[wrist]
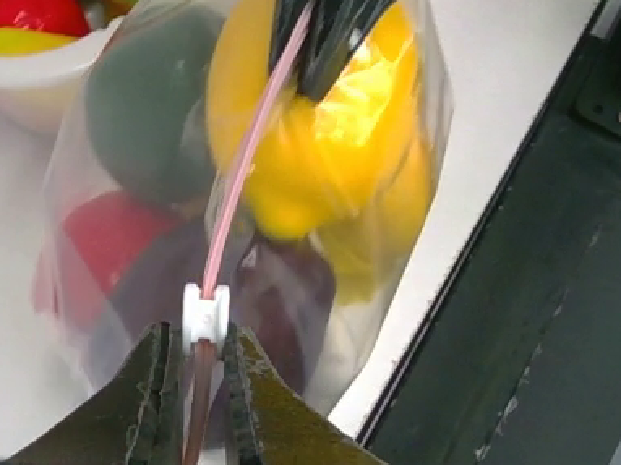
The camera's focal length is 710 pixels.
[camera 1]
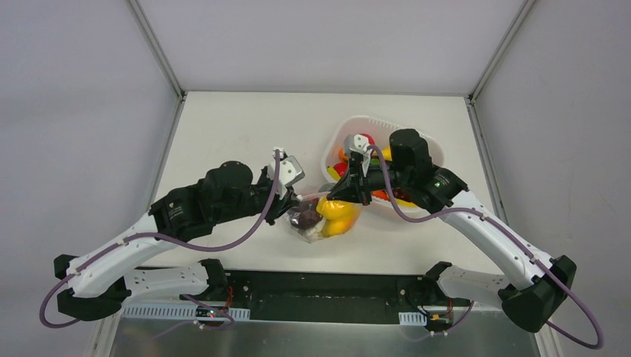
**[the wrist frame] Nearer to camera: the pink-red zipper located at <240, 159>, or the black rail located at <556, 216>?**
The pink-red zipper

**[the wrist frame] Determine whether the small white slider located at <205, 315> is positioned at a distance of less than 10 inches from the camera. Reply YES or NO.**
YES

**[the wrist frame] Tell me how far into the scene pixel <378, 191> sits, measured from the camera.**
8.3 inches

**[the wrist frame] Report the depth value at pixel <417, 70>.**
8.1 inches

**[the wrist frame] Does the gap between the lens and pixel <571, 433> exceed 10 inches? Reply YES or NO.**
YES

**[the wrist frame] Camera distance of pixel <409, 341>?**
17.8 inches

